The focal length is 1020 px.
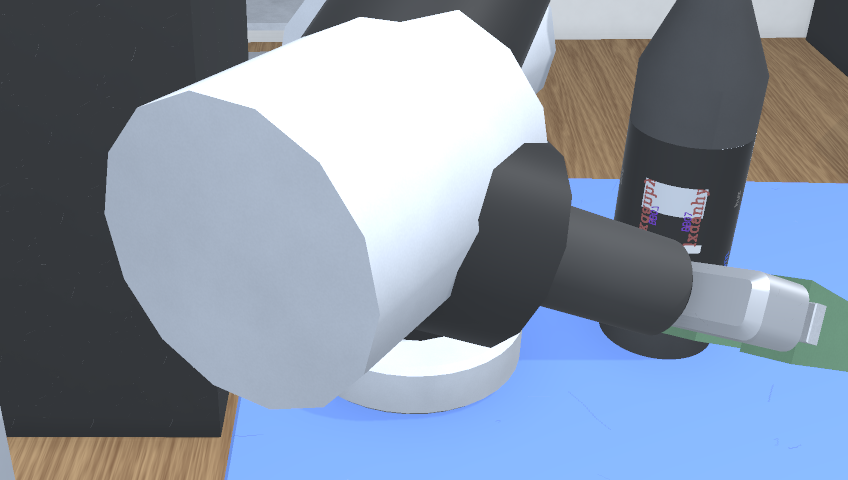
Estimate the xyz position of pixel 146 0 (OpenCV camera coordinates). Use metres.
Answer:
(-0.322, -0.278, 1.189)

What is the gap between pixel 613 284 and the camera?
0.391m

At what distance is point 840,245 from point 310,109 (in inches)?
24.82

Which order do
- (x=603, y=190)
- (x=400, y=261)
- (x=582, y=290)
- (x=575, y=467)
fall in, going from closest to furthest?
(x=400, y=261) < (x=582, y=290) < (x=575, y=467) < (x=603, y=190)

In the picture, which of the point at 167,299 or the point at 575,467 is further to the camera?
the point at 575,467

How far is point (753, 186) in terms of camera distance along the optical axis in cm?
89.7

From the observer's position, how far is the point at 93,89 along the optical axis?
1239mm

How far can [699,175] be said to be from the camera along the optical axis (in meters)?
0.601

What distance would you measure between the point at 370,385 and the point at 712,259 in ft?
0.739

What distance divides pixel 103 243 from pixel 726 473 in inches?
38.55

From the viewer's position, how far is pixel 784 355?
1.333 feet

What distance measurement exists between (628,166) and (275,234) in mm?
371

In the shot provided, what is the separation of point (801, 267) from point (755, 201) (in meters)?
0.108

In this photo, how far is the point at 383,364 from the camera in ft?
1.938

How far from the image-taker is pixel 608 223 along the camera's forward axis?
15.69 inches

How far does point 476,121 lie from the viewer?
1.120ft

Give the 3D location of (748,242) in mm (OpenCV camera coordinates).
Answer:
(256, 2, 809)

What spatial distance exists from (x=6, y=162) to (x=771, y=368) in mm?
987

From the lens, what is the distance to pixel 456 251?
1.081 ft

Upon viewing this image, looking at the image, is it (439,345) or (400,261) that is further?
(439,345)

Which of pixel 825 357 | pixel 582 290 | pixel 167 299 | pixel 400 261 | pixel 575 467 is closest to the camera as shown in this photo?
pixel 400 261

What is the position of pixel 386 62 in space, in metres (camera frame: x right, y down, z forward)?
(-0.012, -0.057, 0.331)
